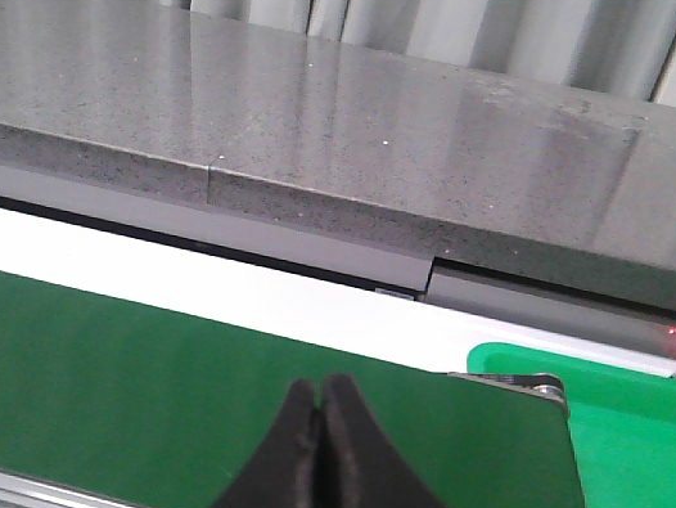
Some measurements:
From the camera's point of view, is the spot at x=89, y=476 or the spot at x=481, y=192 farther away? Answer in a sentence. Of the spot at x=481, y=192 and the spot at x=89, y=476, the more remote from the camera is the spot at x=481, y=192.
Give me the direct distance from the spot at x=595, y=471 to the spot at x=512, y=369. Reply in plain English. Straight-line distance, the spot at x=595, y=471 to the spot at x=512, y=369: 3.6 inches.
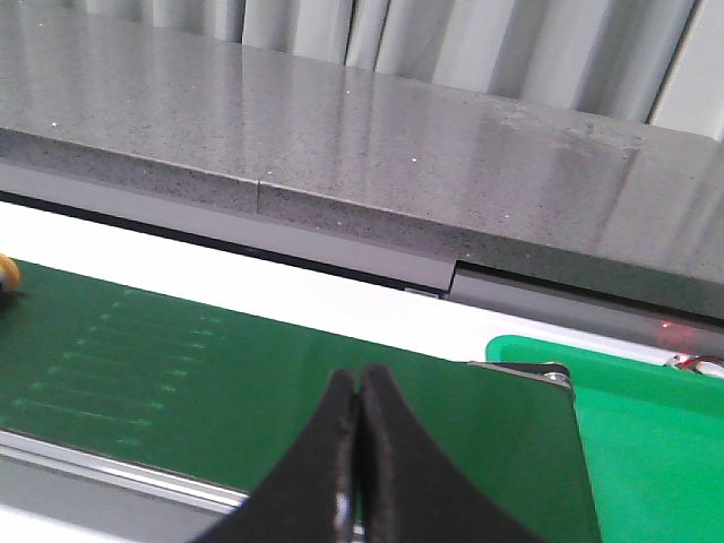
From the camera's point of view, is the spot at x=655, y=342 or the spot at x=163, y=25 farther away? Answer in a sentence. Of the spot at x=163, y=25 and the spot at x=655, y=342, the more remote from the camera is the spot at x=163, y=25.
Give me the direct distance from the spot at x=282, y=393 to the spot at x=610, y=364. Reply in plain English. Straight-line distance, the spot at x=282, y=393 to the spot at x=610, y=364: 11.6 inches.
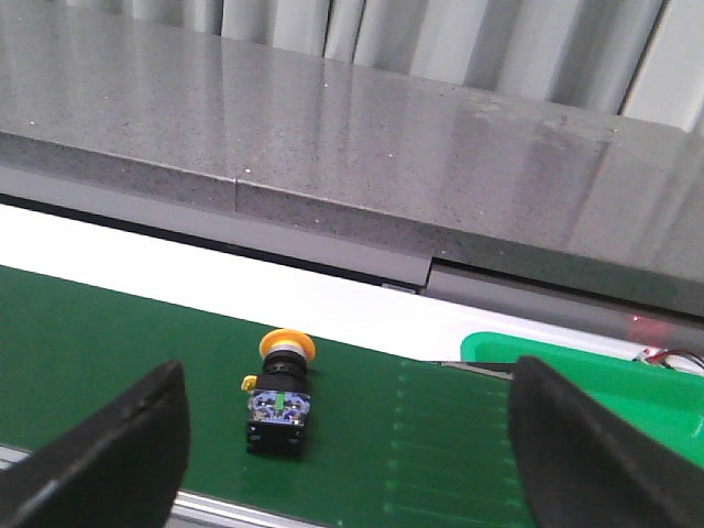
From the camera's point of view, is the spot at x=393, y=260 or the spot at x=552, y=107 farther away? Answer in a sentence. Of the spot at x=552, y=107 and the spot at x=393, y=260, the more remote from the camera is the spot at x=552, y=107.
Give me the direct distance from the spot at x=552, y=107 to the spot at x=303, y=323. Reply in plain English. Straight-line distance, the spot at x=552, y=107 to the spot at x=303, y=323: 25.3 inches.
